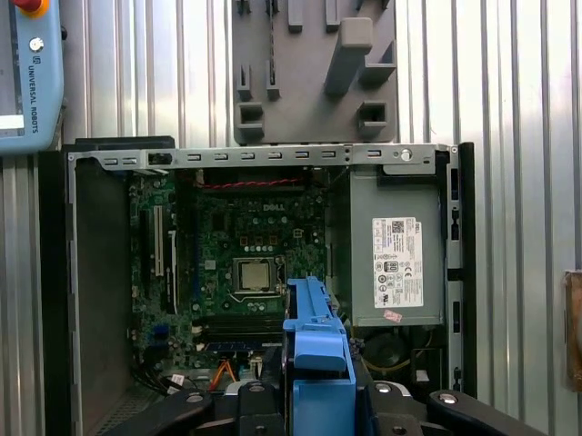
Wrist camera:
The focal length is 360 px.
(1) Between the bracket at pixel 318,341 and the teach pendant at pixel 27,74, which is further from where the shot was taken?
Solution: the teach pendant
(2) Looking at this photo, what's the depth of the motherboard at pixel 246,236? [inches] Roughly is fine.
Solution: 18 in
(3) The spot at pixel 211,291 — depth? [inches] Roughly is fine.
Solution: 18 in
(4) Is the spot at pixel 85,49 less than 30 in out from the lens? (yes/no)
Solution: yes
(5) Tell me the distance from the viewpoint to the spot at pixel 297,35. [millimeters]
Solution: 453 mm
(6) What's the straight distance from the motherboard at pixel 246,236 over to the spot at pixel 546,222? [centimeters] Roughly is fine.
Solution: 39 cm
